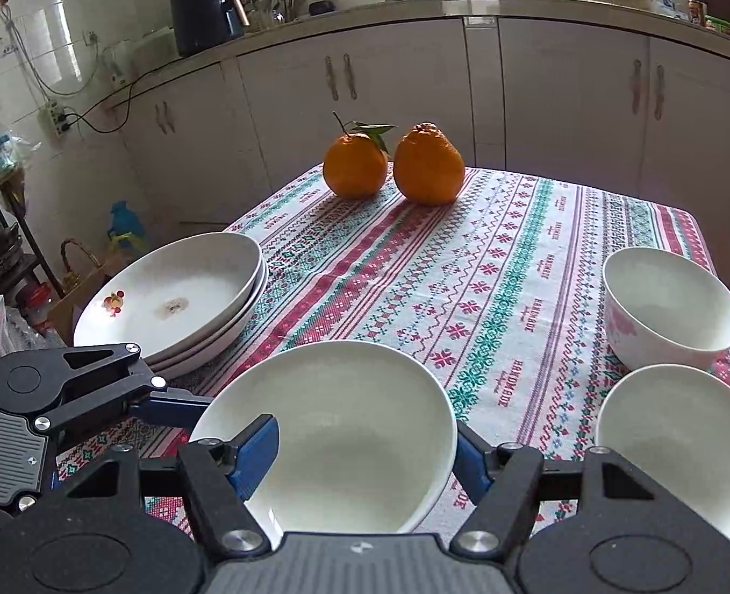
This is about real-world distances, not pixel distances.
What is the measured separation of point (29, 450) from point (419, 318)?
0.261 meters

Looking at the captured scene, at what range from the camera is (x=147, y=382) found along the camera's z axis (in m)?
0.164

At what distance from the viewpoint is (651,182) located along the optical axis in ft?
2.701

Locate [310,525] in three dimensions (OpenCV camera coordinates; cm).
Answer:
(-2.1, 8.8, 13.6)

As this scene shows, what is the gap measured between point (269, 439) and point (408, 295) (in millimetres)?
214

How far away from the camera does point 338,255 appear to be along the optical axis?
15.18 inches

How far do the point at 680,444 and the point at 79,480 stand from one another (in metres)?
0.257

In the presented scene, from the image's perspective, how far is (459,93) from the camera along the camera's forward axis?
0.940 meters

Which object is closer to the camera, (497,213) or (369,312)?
(369,312)

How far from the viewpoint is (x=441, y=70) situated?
91.8cm

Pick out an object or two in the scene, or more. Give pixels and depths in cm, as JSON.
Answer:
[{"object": "plates", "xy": [176, 297], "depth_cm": 34.4}, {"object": "oranges", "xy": [428, 161], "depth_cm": 40.6}]

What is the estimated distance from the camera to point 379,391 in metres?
0.161

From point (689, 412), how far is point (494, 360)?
13.4cm

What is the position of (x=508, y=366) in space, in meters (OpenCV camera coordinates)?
(0.094, 0.044, 0.249)

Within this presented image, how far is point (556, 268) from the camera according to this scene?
326 millimetres

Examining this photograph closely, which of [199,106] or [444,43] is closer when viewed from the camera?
[444,43]

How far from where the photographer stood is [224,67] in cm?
115.1

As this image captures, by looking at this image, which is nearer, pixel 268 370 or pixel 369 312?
pixel 268 370
